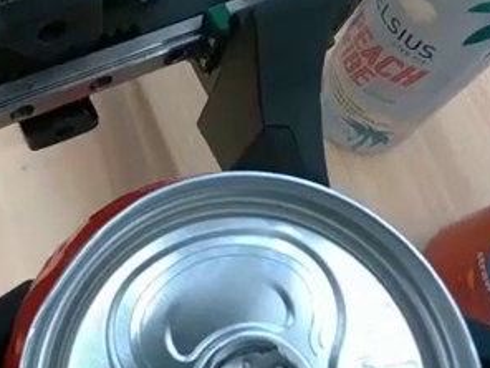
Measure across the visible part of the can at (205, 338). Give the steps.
Real size ≈ 5.6 cm
Endpoints: (12, 338), (469, 338)
Size in the image = 469 − 12 = 457 px
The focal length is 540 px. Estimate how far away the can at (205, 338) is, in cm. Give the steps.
Depth = focal length × real size / size in the image = 540 × 5.6 / 457 = 6.6 cm
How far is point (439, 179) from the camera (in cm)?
28.6
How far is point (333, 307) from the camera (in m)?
0.064
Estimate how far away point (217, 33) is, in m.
0.129
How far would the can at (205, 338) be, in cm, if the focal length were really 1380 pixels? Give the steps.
Depth = focal length × real size / size in the image = 1380 × 5.6 / 457 = 16.9 cm
